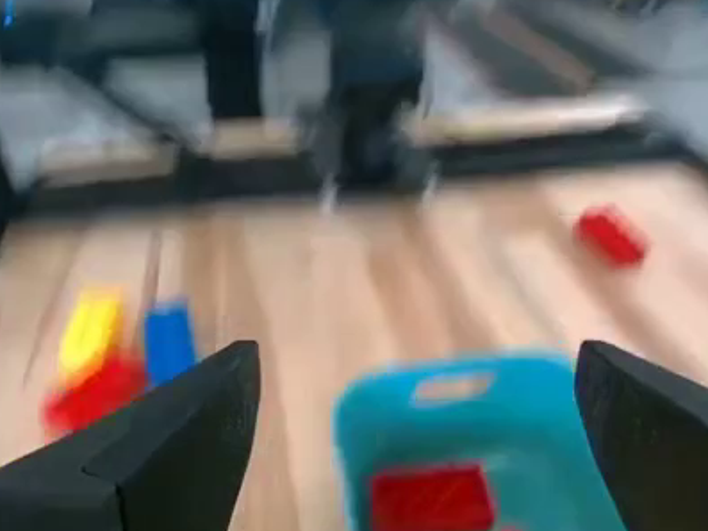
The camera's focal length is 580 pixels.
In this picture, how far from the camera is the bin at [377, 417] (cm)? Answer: 31.7
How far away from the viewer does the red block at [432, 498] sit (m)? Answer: 0.313
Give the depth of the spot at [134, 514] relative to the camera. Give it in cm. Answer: 6.2
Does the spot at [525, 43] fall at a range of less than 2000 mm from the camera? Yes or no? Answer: No.
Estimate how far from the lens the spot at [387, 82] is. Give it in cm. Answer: 52.9
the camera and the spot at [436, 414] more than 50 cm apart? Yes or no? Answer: No.
